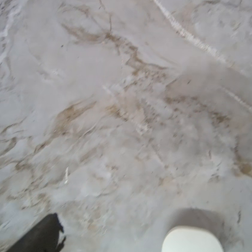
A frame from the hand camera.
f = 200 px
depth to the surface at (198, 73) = 0.259 meters.
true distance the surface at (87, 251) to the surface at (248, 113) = 0.241 meters.
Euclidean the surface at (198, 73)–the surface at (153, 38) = 0.085 meters.
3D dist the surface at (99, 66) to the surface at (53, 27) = 0.111 meters.
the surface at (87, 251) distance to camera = 0.243 meters.
